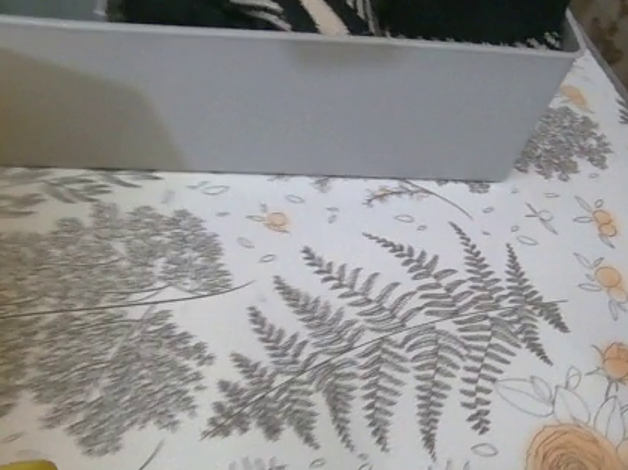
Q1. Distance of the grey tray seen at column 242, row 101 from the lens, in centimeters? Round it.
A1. 24

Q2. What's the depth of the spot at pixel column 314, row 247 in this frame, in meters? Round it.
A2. 0.26

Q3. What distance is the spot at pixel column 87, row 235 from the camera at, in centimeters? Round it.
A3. 25

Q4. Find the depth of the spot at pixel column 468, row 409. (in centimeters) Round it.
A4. 22

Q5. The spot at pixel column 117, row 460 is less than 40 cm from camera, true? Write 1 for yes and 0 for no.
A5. 1

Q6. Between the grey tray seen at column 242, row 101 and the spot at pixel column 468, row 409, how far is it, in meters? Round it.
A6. 0.15

